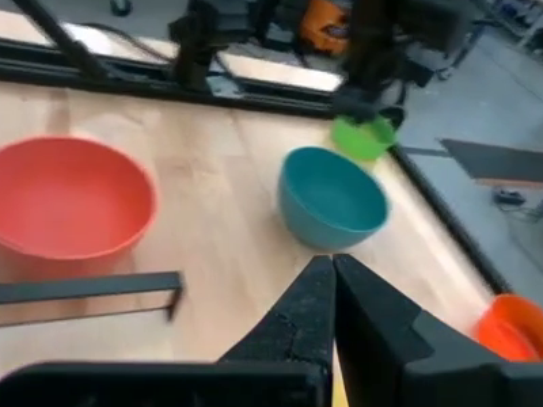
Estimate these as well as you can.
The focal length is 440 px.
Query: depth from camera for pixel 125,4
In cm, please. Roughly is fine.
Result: roughly 268 cm
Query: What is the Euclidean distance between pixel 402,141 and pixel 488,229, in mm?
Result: roughly 774 mm
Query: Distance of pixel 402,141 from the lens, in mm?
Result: roughly 2845 mm
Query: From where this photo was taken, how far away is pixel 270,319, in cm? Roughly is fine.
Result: roughly 7 cm
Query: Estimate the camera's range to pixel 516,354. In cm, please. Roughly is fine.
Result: roughly 52 cm
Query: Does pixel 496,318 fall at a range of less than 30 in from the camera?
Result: yes
